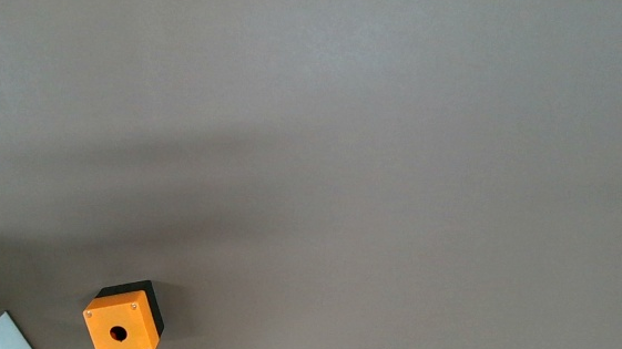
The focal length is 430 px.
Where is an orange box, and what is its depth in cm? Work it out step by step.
Pixel: (123, 318)
Endpoints: (88, 330), (159, 315)
Span in the image = √((159 - 88)² + (330 - 315)²) = 73 px
Real span ≈ 9.1 cm
Distance from the camera = focal length · real span / span in the image = 430 · 9.1 / 73 = 53.6 cm
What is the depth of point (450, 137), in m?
0.530
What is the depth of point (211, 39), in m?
0.499
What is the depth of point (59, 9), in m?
0.490
